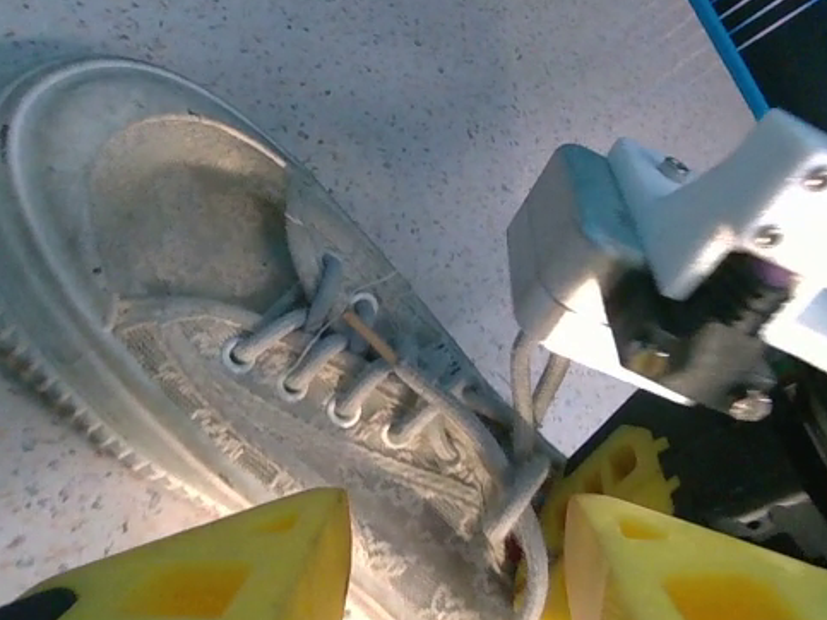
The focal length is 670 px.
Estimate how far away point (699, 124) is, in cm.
52.8
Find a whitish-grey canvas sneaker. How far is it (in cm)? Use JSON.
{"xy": [146, 256], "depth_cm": 16.7}
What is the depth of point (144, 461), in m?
0.167
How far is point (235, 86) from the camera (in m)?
0.254
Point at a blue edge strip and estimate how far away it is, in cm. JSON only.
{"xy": [754, 93], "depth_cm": 66.0}
